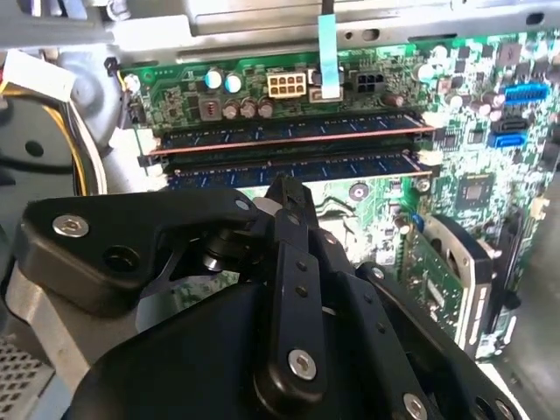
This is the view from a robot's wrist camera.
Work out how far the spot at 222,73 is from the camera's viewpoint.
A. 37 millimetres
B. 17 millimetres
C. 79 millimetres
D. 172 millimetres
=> D. 172 millimetres
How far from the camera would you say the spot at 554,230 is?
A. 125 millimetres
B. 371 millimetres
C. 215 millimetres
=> C. 215 millimetres
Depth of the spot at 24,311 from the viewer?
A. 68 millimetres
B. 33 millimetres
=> A. 68 millimetres
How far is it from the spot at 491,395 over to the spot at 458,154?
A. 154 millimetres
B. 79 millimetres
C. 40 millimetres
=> A. 154 millimetres
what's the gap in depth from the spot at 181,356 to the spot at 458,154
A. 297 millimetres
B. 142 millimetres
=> B. 142 millimetres
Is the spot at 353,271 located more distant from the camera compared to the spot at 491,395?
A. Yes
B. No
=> A. Yes
